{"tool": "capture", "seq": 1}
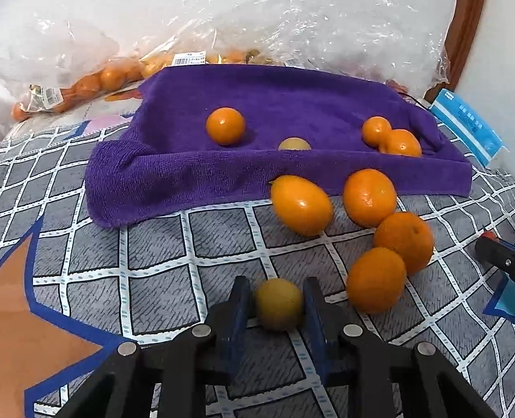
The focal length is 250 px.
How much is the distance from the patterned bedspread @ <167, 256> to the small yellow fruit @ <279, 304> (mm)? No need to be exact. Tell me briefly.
Best guess: 68 mm.
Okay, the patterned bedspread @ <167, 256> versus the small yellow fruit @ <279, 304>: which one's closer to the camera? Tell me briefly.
The small yellow fruit is closer.
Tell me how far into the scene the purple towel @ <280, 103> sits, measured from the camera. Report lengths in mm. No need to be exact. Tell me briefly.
Depth: 274 mm.
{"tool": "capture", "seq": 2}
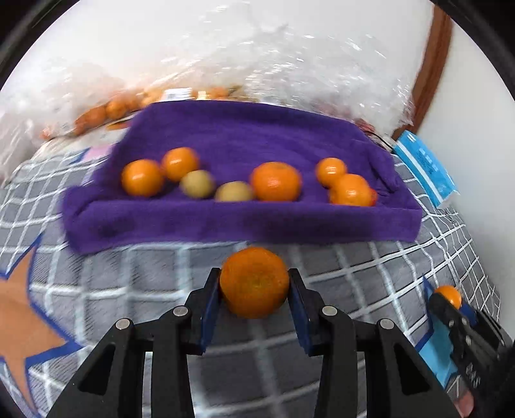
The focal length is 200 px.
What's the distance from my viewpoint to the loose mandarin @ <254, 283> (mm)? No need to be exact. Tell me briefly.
Approximately 96 mm.
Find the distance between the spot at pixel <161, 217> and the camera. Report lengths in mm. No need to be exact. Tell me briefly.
It's 118 mm away.
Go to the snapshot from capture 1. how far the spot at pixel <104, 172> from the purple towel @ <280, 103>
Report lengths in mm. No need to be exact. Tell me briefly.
Around 218 mm, point to point.
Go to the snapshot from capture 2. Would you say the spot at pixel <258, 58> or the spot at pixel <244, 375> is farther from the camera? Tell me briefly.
I think the spot at pixel <258, 58>.
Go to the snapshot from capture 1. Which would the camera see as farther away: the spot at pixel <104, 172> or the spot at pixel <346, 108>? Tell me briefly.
The spot at pixel <346, 108> sits farther back.
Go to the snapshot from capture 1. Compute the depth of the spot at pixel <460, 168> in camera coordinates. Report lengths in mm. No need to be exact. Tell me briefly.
It's 189 mm away.
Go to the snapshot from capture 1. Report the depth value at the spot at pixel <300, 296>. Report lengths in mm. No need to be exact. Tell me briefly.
Looks like 106 mm.
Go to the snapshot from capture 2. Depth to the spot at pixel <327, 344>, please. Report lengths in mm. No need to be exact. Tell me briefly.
The depth is 61 mm.
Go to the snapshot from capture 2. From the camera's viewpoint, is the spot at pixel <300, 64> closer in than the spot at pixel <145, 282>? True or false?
False.
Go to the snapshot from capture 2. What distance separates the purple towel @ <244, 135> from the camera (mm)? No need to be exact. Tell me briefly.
244 mm, roughly.
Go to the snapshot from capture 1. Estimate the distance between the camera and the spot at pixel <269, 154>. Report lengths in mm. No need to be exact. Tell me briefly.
Somewhere near 147 mm.
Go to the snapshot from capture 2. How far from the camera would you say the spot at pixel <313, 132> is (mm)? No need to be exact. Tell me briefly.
Close to 280 mm.
